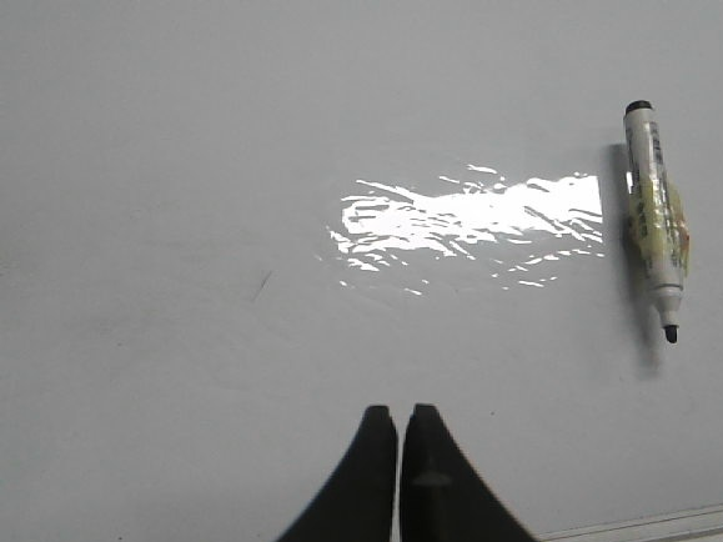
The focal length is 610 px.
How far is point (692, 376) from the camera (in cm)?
28.8
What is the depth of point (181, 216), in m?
0.303
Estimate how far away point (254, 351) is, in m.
0.278
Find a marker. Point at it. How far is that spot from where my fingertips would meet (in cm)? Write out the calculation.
Where the fingertips would meet: pixel (398, 449), depth ≈ 11.6 cm
Marker: pixel (658, 230), depth ≈ 28.9 cm
Ahead = object depth − fingertip depth = 28.9 − 11.6 = 17.3 cm
Right of the fingertips ≈ 12.1 cm
Down from the fingertips ≈ -5.4 cm
Straight-line distance = √(ahead² + right² + down²) = √(17.3² + 12.1² + (-5.4)²) = 21.8 cm
